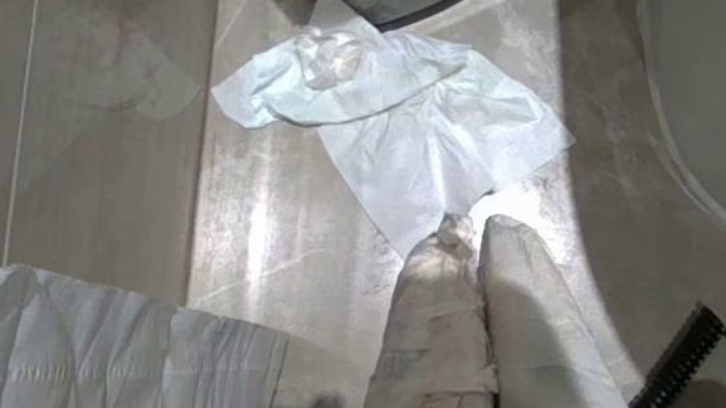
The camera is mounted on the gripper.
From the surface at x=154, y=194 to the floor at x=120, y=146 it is 7 centimeters.
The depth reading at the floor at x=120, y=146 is 51 centimeters.
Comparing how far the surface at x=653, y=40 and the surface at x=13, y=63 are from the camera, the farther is the surface at x=653, y=40.
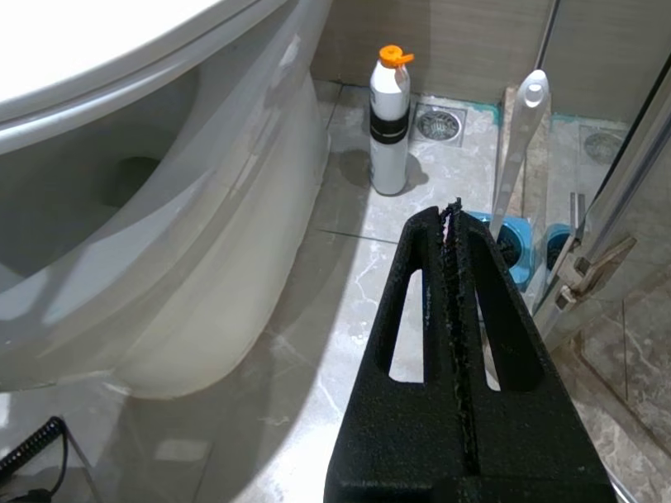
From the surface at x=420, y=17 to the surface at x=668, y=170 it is 68 centimeters.
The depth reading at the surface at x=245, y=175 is 50 centimeters.
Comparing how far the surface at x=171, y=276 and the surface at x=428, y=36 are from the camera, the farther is the surface at x=428, y=36.
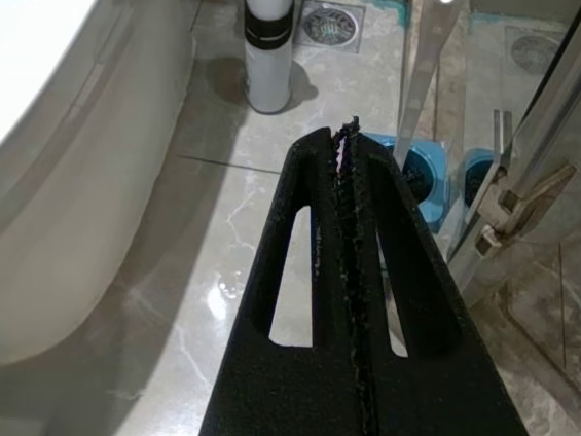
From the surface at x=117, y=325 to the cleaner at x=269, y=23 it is 40 centimeters.
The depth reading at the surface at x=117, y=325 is 77 centimeters.
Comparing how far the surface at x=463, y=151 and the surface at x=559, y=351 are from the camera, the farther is the surface at x=559, y=351.
